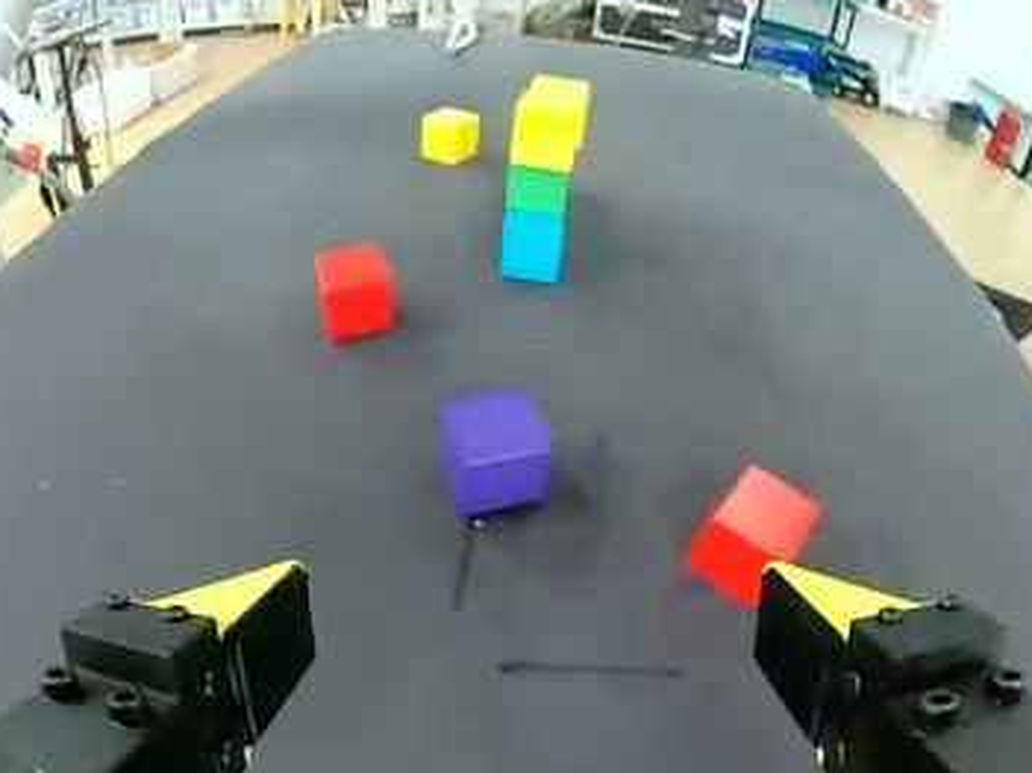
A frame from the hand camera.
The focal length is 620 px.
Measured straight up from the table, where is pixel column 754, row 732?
roughly 0.000 m

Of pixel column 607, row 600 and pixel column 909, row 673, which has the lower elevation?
pixel column 607, row 600

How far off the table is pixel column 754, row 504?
roughly 0.029 m

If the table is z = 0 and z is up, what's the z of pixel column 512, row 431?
roughly 0.028 m

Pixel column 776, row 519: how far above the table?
roughly 0.029 m

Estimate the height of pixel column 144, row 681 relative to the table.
roughly 0.106 m

